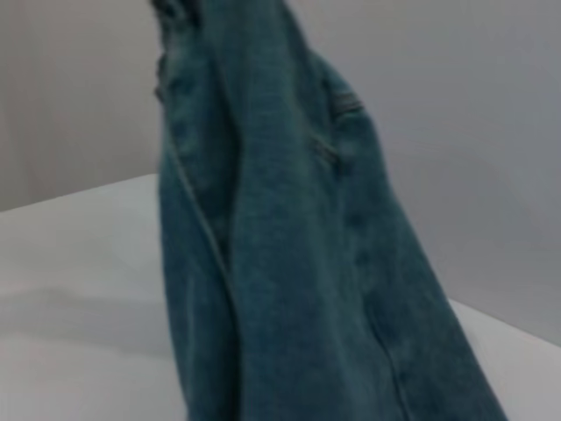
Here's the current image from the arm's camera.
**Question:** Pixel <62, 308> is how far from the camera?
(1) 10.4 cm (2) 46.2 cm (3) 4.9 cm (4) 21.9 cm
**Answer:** 2

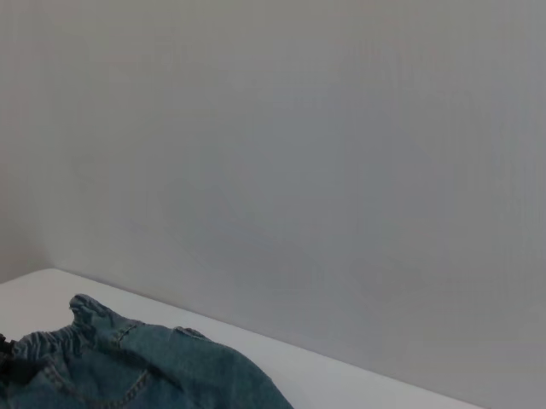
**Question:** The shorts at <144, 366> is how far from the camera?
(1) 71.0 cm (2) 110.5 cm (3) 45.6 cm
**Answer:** 3

